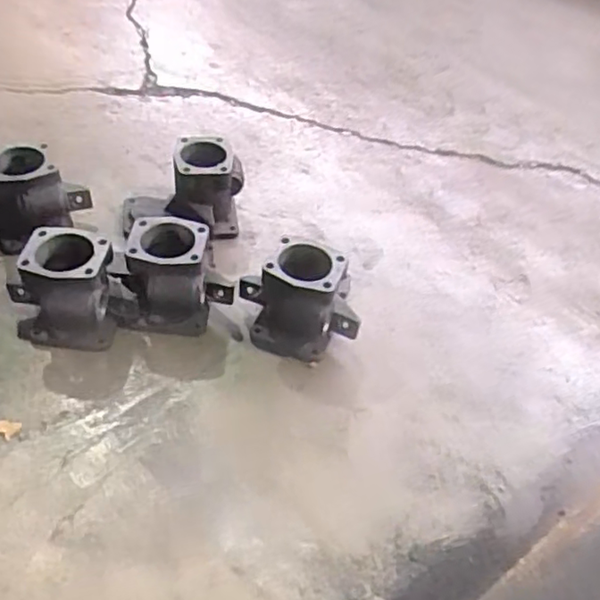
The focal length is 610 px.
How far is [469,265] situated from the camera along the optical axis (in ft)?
3.330

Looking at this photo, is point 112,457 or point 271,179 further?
point 271,179

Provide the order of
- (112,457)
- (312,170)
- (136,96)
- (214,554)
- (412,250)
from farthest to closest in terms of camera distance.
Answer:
(136,96) > (312,170) > (412,250) > (112,457) > (214,554)

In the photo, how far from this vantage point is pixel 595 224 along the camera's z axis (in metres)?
1.117

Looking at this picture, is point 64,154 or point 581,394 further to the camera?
point 64,154

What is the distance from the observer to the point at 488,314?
0.950 metres

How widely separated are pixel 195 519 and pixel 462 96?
109.4cm

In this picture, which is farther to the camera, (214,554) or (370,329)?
(370,329)

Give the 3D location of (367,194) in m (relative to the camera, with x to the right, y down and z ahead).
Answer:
(0.125, -0.196, 1.137)

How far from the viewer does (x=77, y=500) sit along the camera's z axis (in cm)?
69.9

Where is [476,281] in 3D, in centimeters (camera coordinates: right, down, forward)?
(28.6, -3.0, 99.4)

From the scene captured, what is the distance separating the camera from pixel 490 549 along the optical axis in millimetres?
701

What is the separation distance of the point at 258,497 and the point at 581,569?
34.4cm

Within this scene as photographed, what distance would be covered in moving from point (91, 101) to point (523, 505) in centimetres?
110.1

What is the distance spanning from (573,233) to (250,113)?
26.55 inches

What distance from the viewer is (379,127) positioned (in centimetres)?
127.3

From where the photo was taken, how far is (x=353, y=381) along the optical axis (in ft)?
2.747

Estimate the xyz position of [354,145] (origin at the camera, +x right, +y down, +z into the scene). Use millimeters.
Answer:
(108, -310, 1228)

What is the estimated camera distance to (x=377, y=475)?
0.748 m

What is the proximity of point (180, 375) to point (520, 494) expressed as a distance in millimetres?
460

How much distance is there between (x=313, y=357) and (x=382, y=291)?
7.25 inches

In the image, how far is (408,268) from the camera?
1011 millimetres

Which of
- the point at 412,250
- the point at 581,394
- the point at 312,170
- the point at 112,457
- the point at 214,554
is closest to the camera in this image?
the point at 214,554
